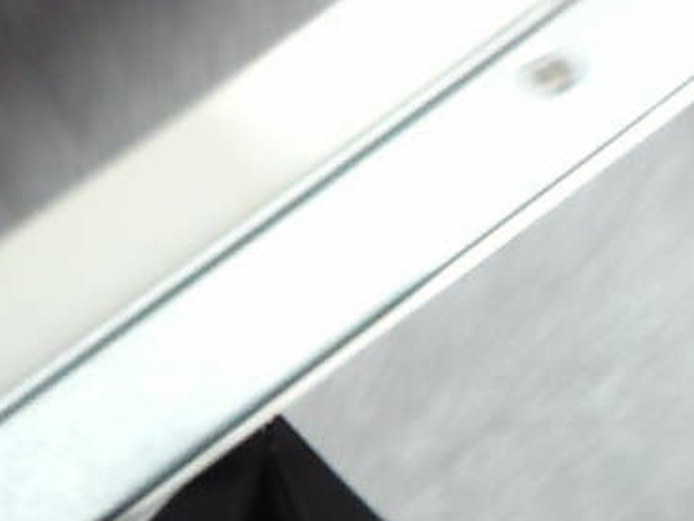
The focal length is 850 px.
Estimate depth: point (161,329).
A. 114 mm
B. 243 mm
A. 114 mm

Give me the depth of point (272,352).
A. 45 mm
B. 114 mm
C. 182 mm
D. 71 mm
B. 114 mm

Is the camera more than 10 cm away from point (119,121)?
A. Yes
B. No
A. Yes

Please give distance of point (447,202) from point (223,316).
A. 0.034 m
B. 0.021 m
A. 0.034 m

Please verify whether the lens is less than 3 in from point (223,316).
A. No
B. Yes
A. No

